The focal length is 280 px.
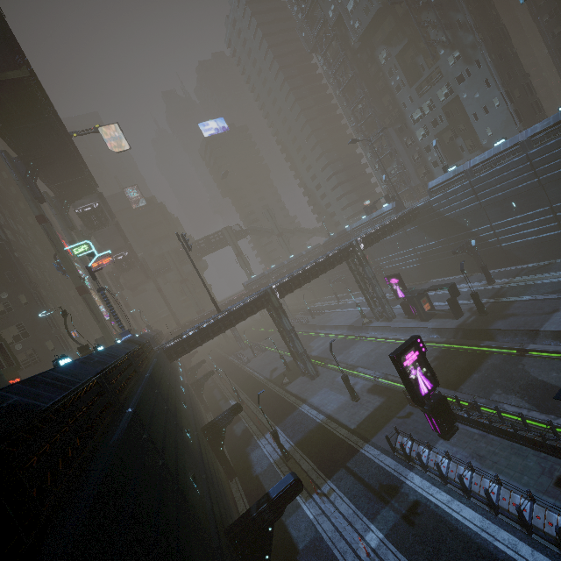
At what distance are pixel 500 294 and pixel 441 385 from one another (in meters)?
14.1

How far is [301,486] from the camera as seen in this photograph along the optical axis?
1260 centimetres

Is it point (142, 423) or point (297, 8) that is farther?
point (297, 8)

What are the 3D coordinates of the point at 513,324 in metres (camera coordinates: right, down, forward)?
(19.69, 3.75, 23.73)

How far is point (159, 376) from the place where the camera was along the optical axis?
18.0 meters

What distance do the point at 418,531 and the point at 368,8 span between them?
64918mm

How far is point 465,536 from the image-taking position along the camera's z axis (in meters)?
11.8

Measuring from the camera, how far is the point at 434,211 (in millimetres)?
40062

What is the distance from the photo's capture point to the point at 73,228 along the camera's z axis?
4288 centimetres

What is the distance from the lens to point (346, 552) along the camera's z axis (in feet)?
44.2

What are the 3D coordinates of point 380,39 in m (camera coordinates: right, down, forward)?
(17.48, -42.05, 48.84)

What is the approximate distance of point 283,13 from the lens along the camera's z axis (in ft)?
245

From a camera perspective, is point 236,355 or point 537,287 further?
point 236,355

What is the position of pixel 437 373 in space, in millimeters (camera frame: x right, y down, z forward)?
(13699, 8128, 24422)

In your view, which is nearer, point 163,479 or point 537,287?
point 163,479

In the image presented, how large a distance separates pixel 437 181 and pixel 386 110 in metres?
24.8

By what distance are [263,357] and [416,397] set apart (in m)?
38.7

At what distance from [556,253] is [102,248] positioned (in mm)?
70095

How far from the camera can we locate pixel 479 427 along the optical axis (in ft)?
52.3

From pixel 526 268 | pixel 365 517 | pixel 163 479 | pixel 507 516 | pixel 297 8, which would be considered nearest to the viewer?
pixel 163 479

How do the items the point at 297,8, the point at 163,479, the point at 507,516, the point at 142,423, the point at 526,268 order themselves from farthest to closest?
the point at 297,8 → the point at 526,268 → the point at 507,516 → the point at 142,423 → the point at 163,479

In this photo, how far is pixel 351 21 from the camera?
4838 cm

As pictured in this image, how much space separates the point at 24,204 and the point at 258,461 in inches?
2320
